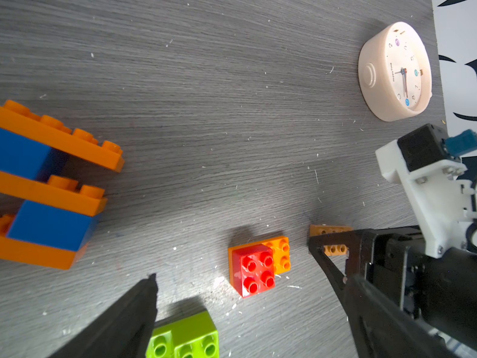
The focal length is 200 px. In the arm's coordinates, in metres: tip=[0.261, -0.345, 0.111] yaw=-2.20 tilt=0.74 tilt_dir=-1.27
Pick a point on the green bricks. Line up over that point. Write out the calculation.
Green bricks: pixel (184, 341)
Going straight down, the gripper lands at: (194, 250)
Error right in the picture ≈ -0.013 m
Error up in the picture ≈ -0.052 m
Picture right, in the arm's axes = (cos(yaw), sin(yaw)) = (cos(-2.20), sin(-2.20)) = (-0.589, -0.808)
Picture up, in the arm's axes = (-sin(yaw), cos(yaw)) = (0.808, -0.589)
Move = error right * picture right + error up * picture up = -0.013 * (-0.589, -0.808) + (-0.052) * (0.808, -0.589) = (-0.034, 0.041) m
New position = tip + move = (0.261, -0.345) + (-0.034, 0.041) = (0.227, -0.304) m
Length of the move = sqrt((-0.034)^2 + 0.041^2) = 0.053 m
Lined up to begin with (within 0.02 m)? 0.053 >= 0.02, so no
